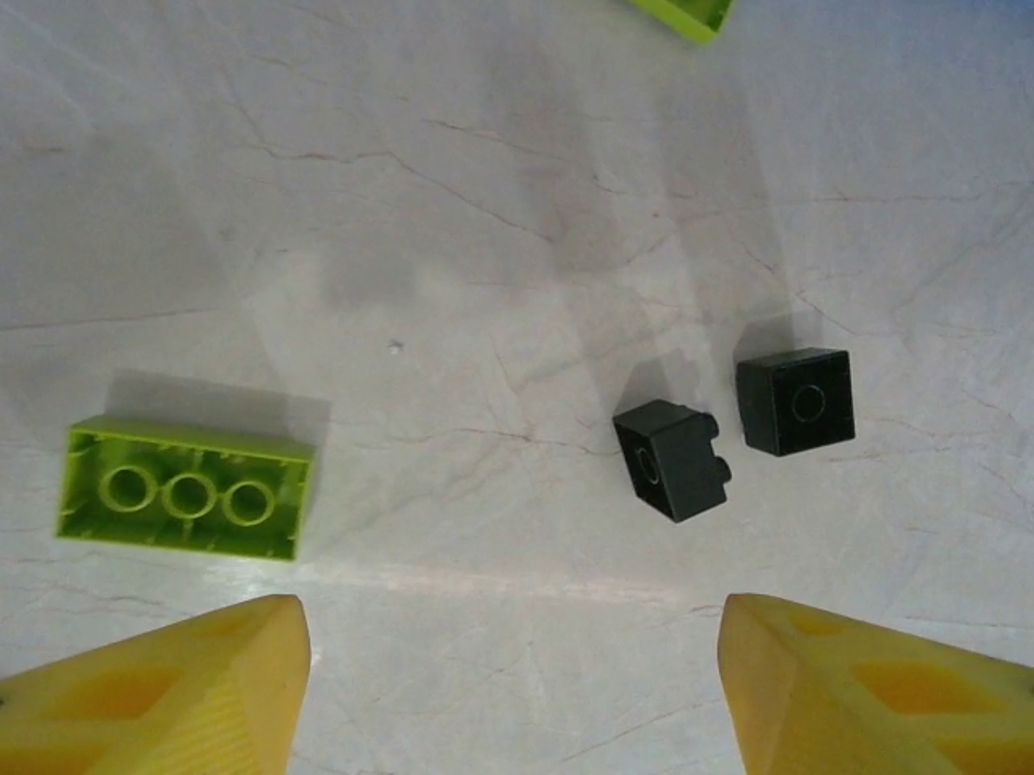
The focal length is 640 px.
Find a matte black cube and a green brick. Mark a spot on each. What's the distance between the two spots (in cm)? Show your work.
Matte black cube: at (676, 472), depth ≈ 19.8 cm
Green brick: at (146, 483), depth ≈ 18.6 cm
Gap in the image plane ≈ 15.9 cm
Depth gap = 19.8 - 18.6 = 1.2 cm
Total distance = √(gap in the image plane² + depth gap²) = √(15.9² + 1.2²) = 15.9 cm
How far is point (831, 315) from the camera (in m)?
0.24
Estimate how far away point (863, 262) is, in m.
0.24
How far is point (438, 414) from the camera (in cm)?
21.1
